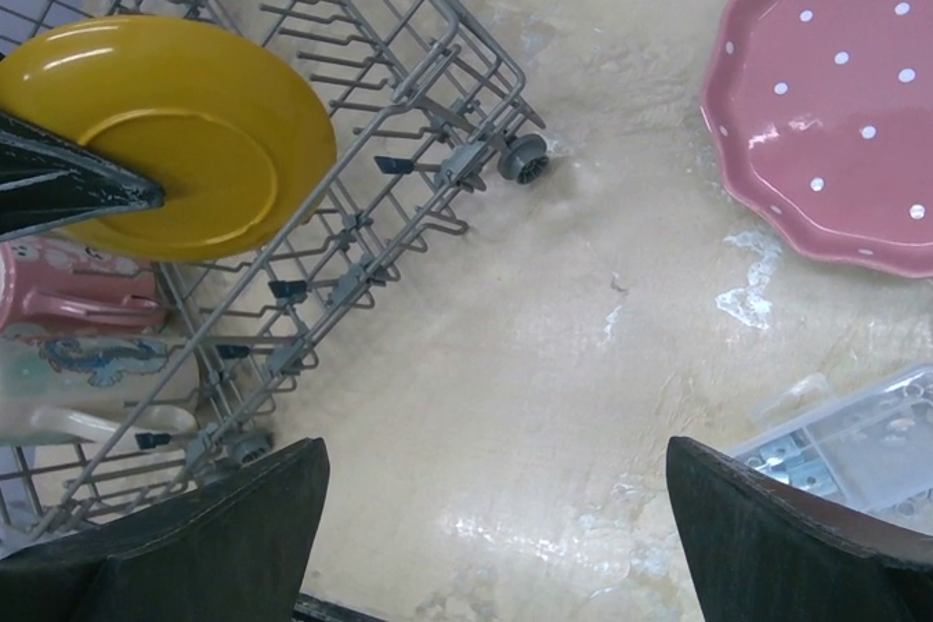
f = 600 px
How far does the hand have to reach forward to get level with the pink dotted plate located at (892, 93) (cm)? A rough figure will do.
approx. 20 centimetres
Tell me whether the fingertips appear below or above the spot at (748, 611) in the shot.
above
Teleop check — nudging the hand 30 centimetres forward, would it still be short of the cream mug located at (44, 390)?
no
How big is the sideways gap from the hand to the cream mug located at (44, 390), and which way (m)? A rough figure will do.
left: 0.31 metres
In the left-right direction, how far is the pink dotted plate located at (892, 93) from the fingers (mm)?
right: 198 millimetres
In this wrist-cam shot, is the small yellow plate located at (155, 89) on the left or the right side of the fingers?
left
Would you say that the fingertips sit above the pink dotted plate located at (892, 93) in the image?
no
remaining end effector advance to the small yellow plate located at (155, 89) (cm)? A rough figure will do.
approx. 15 centimetres
